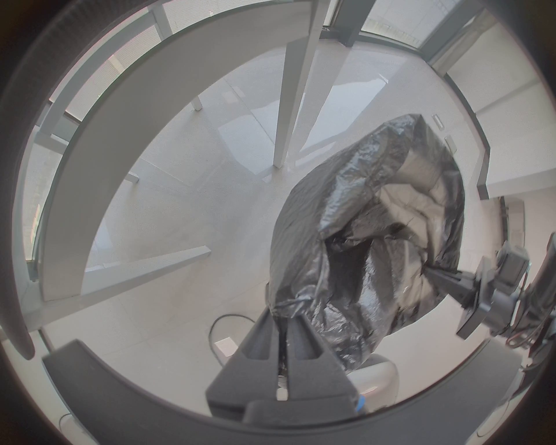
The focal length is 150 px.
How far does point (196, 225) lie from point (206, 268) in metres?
0.129

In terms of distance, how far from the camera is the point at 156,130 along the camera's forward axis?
64 millimetres

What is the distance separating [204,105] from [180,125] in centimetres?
11.0

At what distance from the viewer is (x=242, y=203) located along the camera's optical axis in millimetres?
417

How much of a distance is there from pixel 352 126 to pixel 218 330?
33.15 inches

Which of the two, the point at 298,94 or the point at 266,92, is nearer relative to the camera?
the point at 298,94

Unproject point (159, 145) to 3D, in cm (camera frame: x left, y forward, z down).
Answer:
(41.0, 39.7, -26.8)

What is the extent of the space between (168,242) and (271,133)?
46.8cm

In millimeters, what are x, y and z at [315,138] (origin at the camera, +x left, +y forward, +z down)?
(-122, 445, -280)

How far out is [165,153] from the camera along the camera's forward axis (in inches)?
15.71

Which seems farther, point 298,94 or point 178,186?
point 178,186

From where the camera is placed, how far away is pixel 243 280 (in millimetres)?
408

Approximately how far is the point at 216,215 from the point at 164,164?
0.258m

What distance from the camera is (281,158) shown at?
1.227 ft

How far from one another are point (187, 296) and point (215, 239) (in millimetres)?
206

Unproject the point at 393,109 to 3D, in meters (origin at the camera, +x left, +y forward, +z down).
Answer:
(-0.550, 0.489, -0.545)

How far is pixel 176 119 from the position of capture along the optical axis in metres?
0.405

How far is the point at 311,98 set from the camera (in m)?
0.452

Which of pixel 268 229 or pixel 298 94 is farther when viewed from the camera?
pixel 268 229

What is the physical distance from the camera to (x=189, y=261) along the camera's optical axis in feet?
0.930

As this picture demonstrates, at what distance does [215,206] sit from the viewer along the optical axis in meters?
0.411
